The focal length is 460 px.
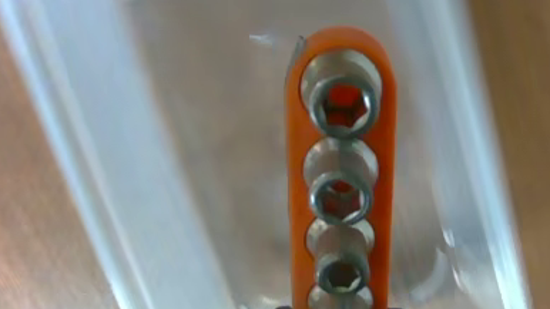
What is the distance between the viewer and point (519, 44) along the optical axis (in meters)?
0.288

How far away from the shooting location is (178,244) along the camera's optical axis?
330 mm

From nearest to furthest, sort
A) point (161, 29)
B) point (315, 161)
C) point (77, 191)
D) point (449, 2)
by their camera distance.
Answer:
point (315, 161) → point (449, 2) → point (161, 29) → point (77, 191)

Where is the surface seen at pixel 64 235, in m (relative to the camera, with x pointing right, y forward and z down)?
(-0.143, 0.337, 0.056)

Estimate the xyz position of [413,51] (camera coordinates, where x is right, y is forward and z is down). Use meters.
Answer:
(0.092, 0.296, -0.068)

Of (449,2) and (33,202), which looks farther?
(33,202)

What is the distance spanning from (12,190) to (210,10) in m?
0.181

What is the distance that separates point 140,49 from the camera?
0.314 m

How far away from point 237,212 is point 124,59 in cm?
12.5

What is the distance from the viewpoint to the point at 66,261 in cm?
34.0

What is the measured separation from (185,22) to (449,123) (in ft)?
0.608

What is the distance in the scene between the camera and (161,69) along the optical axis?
31.5cm

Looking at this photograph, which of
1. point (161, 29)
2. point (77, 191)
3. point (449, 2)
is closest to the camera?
point (449, 2)

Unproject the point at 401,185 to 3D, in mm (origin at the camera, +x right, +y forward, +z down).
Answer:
(87, 308, 21)

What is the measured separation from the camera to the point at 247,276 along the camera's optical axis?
328mm

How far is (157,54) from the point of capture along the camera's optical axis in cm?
31.4

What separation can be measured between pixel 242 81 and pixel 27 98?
14.2 centimetres

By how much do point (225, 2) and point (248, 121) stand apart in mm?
78

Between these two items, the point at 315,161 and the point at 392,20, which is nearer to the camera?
the point at 315,161

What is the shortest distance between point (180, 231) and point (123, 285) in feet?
0.188

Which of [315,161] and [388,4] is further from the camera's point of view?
[388,4]

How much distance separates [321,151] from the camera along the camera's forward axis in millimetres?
73

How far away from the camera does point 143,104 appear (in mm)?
319
